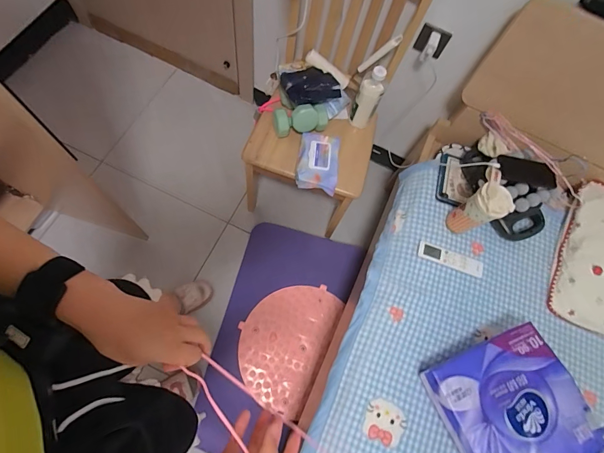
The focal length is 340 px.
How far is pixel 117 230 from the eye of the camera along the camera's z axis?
4.188 feet

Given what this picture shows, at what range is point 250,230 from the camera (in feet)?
4.651

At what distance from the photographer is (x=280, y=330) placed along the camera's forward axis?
1.282 metres

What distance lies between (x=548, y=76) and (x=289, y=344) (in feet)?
3.764

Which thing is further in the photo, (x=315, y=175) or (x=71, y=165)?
(x=71, y=165)

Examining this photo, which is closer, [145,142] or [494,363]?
[494,363]

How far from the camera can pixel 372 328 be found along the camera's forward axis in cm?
88.4

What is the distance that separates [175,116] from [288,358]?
3.755 ft

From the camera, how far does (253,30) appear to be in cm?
132.3

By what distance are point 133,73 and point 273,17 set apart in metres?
0.725

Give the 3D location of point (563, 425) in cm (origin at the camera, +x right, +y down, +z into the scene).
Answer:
(55.2, 42.1, 71.5)

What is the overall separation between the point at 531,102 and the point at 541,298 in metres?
0.555

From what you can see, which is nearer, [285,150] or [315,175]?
[315,175]

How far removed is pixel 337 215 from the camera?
128.1 cm

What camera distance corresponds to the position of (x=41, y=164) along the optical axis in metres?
1.074

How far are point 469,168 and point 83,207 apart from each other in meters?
1.306

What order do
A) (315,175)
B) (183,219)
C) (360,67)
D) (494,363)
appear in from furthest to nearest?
(183,219)
(360,67)
(315,175)
(494,363)

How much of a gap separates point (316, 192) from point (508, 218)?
28.42 inches

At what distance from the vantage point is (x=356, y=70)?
3.607ft

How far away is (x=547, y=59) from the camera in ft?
2.808

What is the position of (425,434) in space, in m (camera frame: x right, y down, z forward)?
(0.297, 0.501, 0.816)

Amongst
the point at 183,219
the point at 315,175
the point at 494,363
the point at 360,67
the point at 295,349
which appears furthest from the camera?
the point at 183,219

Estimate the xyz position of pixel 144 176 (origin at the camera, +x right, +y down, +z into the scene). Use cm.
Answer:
(-66.4, -21.0, 143.3)
